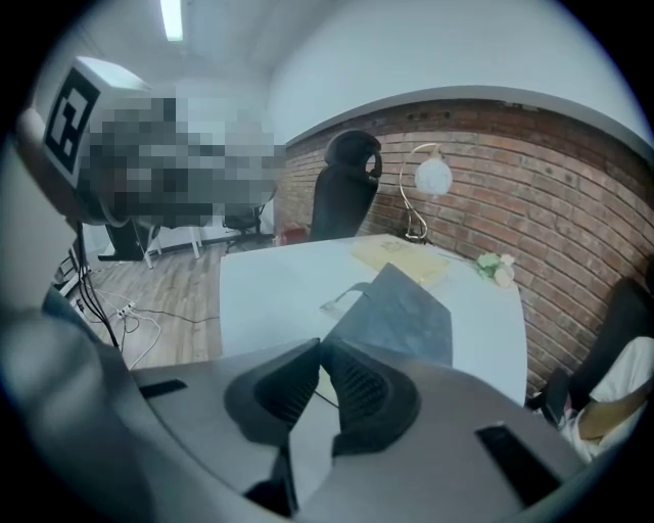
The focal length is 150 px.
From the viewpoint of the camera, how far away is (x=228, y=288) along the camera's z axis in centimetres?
25.5

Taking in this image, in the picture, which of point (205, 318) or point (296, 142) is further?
point (296, 142)

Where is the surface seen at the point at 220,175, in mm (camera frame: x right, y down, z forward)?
(-75, -60, 84)

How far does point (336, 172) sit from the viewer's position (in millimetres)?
447

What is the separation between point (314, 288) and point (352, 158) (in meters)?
0.547

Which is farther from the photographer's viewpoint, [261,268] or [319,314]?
[261,268]

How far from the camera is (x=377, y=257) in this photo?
1.185 ft

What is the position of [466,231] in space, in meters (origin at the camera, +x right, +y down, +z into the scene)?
(0.579, -0.134, 0.516)

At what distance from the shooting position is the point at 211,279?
4.776 feet

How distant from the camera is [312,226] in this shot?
541 millimetres

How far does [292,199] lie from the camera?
184.5 centimetres

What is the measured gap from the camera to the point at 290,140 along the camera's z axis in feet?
4.427

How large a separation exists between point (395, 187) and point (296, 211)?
1328 mm

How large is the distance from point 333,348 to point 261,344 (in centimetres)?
12.2

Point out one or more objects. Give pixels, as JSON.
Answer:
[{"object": "notebook", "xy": [401, 312]}]

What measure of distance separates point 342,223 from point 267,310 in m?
0.500

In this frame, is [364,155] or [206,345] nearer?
[364,155]

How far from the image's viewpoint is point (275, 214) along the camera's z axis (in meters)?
2.514
